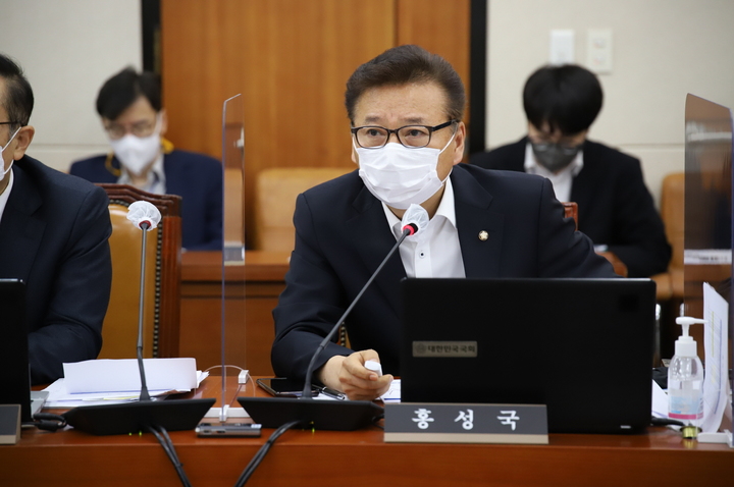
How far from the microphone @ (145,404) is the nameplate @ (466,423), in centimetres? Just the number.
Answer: 41
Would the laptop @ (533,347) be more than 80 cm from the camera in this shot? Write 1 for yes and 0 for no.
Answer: 1
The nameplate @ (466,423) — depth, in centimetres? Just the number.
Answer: 158
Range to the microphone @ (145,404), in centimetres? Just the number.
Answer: 162
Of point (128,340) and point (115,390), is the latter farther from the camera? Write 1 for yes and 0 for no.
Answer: 0
